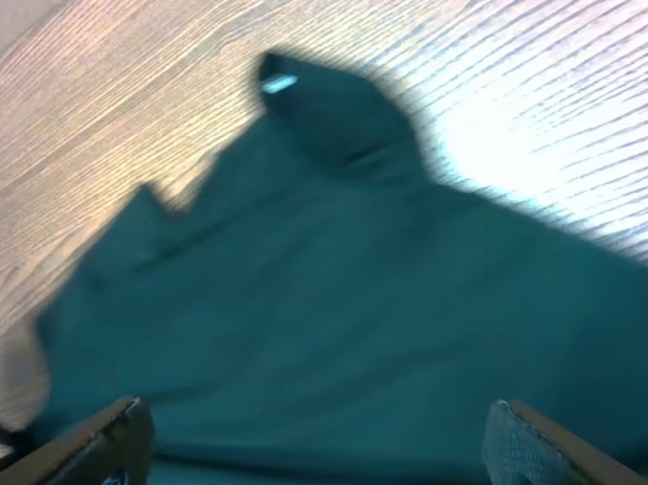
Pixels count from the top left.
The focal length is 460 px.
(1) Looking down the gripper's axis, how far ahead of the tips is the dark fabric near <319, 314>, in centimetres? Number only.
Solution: 21.6
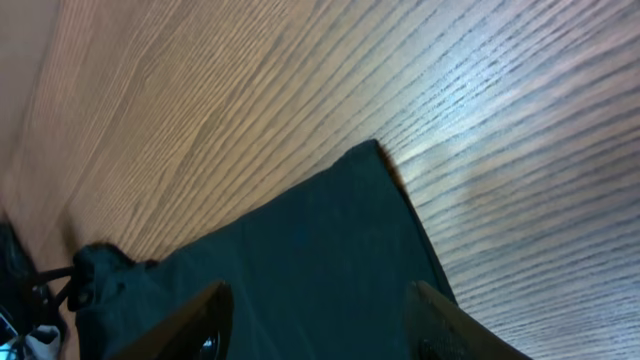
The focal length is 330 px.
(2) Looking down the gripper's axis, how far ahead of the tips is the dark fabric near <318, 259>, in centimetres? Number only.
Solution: 12.7
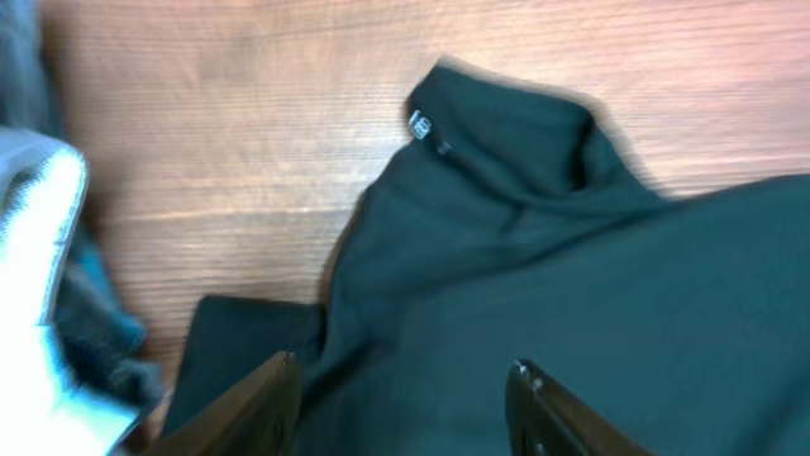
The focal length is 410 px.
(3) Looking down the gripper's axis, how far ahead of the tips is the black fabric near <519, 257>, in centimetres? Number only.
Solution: 15.5
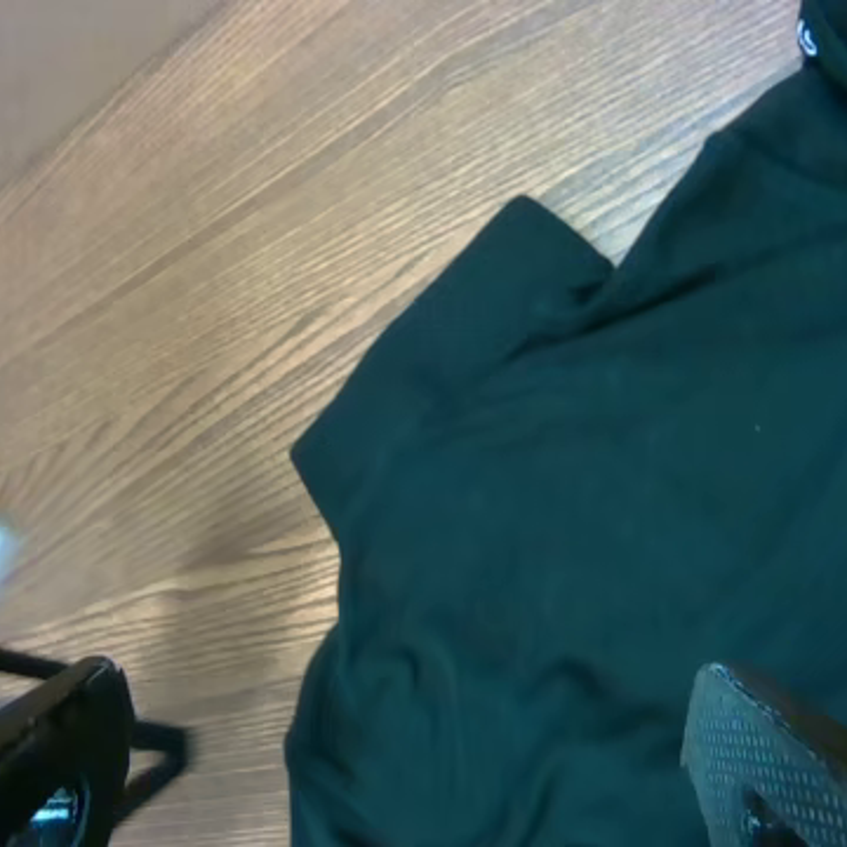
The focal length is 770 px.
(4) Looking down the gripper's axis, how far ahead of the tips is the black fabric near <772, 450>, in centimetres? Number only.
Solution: 19.7
